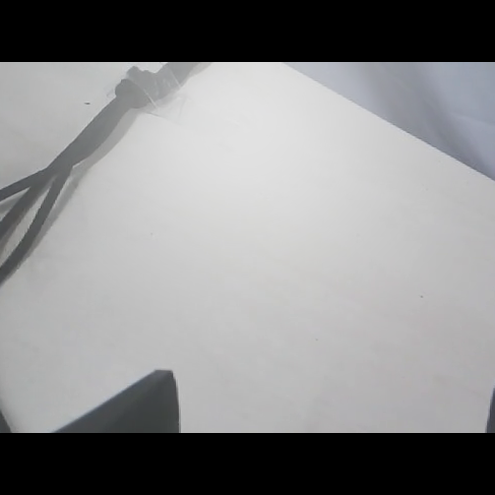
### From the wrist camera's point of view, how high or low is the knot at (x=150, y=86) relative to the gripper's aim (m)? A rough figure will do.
0.08 meters up

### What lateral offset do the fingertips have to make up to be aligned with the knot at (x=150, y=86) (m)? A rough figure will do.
0.13 meters to the left

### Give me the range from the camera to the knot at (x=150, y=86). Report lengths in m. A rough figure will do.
0.39 meters

